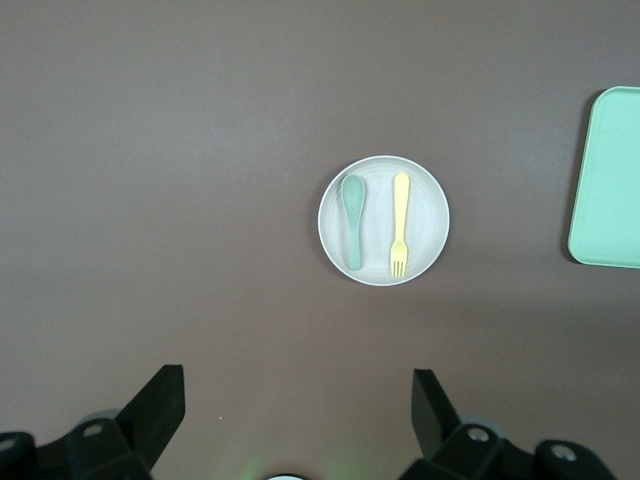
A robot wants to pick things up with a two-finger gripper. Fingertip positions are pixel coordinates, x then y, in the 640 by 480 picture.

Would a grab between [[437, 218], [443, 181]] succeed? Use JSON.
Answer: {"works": false, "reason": "slips"}

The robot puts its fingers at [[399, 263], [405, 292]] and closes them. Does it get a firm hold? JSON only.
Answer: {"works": true}

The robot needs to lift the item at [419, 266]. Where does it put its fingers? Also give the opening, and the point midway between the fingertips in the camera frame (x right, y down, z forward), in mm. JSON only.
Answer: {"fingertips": [[413, 179], [425, 162]], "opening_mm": 32, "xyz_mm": [149, -113, 599]}

